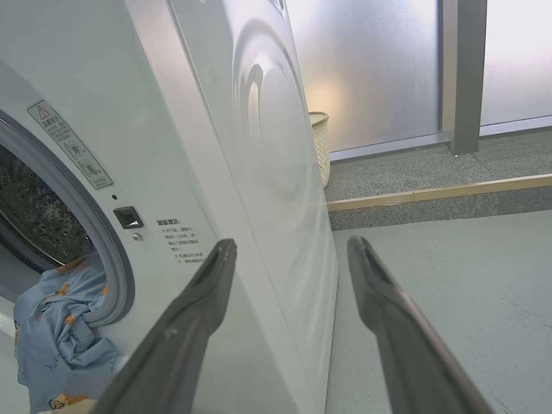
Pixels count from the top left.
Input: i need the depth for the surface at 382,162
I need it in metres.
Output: 1.144
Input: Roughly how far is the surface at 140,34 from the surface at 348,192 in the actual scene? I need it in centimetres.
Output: 90.0
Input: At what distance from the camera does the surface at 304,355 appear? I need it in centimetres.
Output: 43.6
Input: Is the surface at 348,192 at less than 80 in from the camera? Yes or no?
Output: yes
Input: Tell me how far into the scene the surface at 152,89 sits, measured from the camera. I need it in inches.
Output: 7.7
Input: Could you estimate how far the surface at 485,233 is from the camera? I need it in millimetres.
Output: 823
